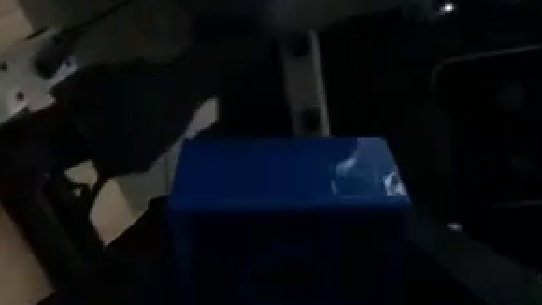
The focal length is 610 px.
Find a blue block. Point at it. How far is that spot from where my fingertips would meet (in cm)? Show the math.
Where the fingertips would meet: at (282, 223), depth: about 11.0 cm
Blue block: at (290, 208), depth: about 8.3 cm
Ahead = object depth - fingertip depth = 8.3 - 11.0 = -2.7 cm
Right of the fingertips: about -0.1 cm
Down from the fingertips: about -0.7 cm
Total distance = sqrt(ahead^2 + right^2 + down^2) = sqrt((-2.7)^2 + (-0.1)^2 + (-0.7)^2) = 2.8 cm
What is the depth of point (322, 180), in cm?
8.8
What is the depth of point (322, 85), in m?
0.168
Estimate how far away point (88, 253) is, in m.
0.554
